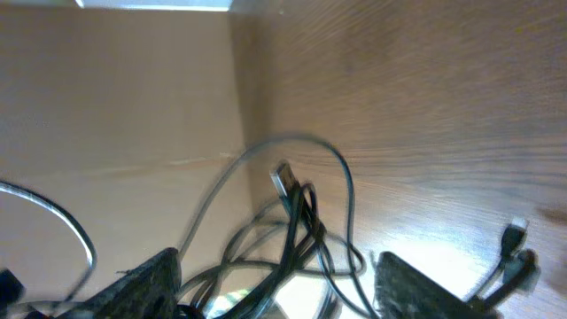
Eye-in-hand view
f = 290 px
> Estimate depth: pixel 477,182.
20.8 centimeters
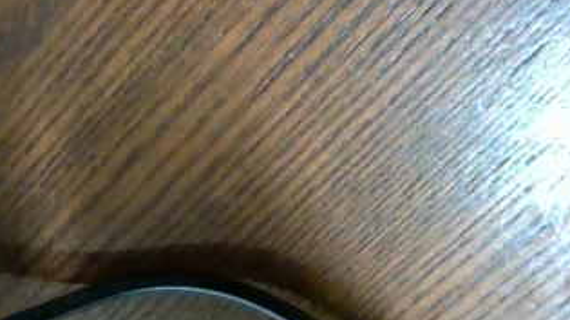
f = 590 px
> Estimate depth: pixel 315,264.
9.4 centimeters
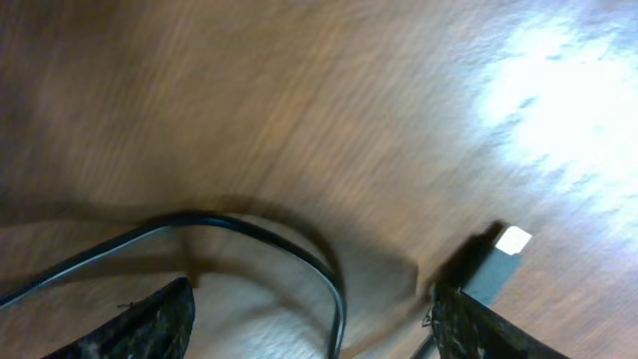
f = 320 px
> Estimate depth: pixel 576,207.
9.4 centimeters
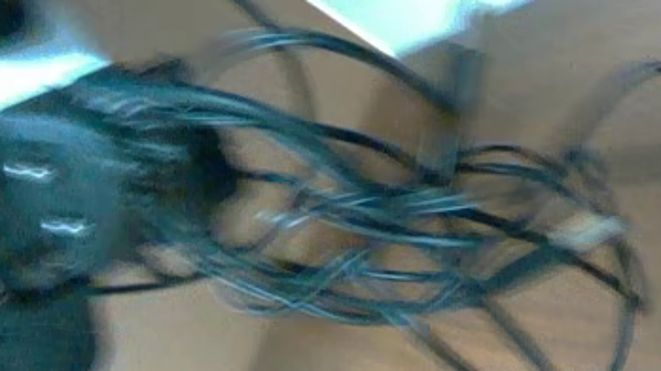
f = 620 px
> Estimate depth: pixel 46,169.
21.5 centimeters
